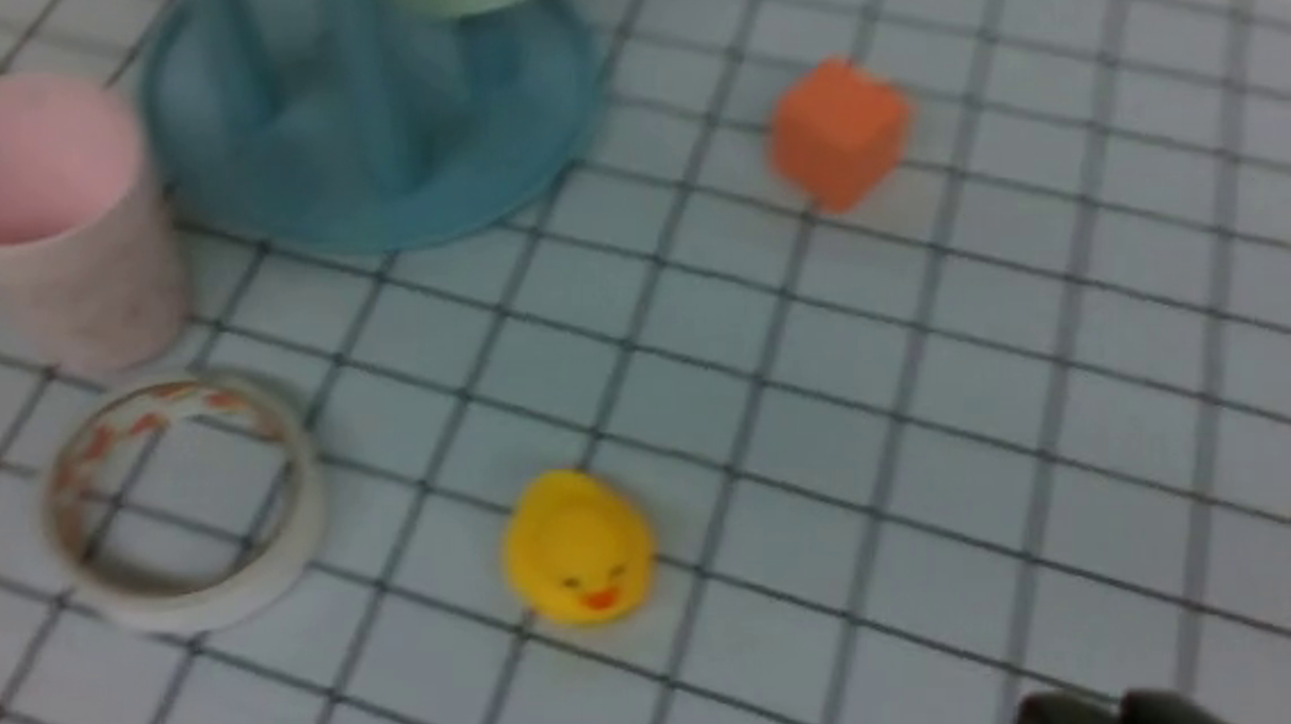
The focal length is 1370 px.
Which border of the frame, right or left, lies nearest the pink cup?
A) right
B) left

B

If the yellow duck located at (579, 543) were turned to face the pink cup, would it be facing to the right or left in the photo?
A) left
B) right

A

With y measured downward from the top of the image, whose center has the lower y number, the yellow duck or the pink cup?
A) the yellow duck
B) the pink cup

B

